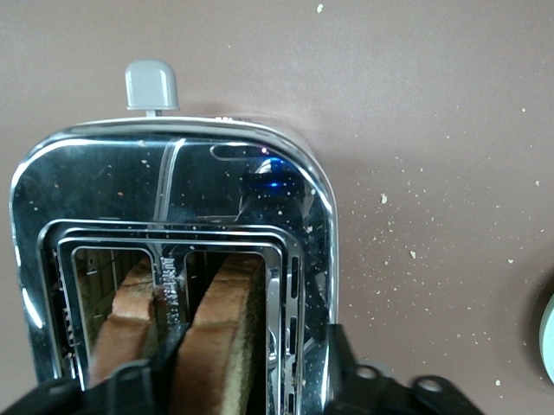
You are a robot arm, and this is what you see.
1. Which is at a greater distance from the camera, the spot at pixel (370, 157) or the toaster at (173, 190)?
The spot at pixel (370, 157).
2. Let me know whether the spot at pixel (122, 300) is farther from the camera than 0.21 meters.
No.
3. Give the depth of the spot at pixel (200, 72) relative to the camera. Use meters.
About 0.300 meters.
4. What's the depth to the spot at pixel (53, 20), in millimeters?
About 294 millimeters.
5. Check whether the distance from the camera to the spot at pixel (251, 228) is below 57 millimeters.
No.
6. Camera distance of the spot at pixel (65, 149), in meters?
About 0.137 meters.
